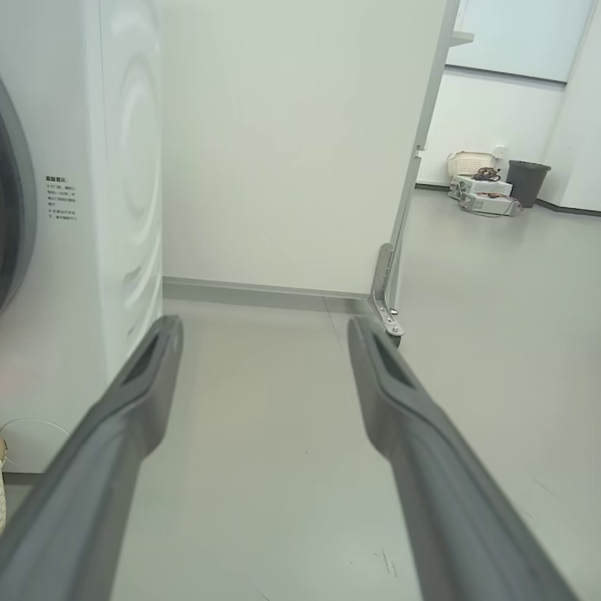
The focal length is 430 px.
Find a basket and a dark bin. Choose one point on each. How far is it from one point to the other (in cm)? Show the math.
Basket: pixel (465, 161), depth ≈ 292.3 cm
Dark bin: pixel (527, 172), depth ≈ 274.5 cm
Offset across the image ≈ 33.9 cm
Depth offset = 292.3 - 274.5 = 17.8 cm
Distance = sqrt(offset across the image^2 + depth offset^2) = sqrt(33.9^2 + 17.8^2) = 38.3 cm
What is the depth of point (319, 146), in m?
0.98
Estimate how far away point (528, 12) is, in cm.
263.8
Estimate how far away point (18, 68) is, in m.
0.37
